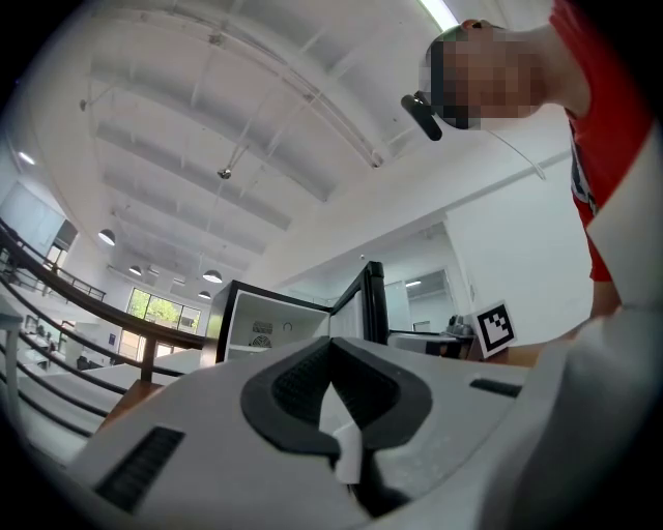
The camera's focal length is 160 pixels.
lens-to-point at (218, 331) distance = 0.3 m
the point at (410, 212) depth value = 1.5 m
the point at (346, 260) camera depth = 2.3 m
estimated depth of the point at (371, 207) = 2.0 m
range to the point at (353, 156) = 2.3 m
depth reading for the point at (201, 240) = 4.3 m
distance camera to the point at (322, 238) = 2.6 m
